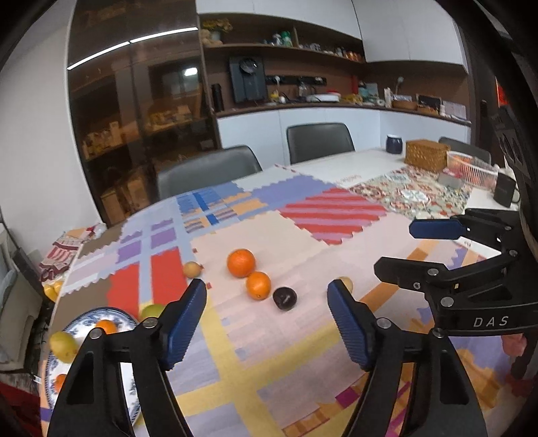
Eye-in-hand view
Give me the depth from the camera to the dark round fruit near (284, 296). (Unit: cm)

approximately 21.7 cm

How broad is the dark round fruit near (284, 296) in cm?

approximately 2.5 cm

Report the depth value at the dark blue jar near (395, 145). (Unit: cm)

approximately 77.4 cm

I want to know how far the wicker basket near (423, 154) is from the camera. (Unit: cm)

approximately 57.3 cm

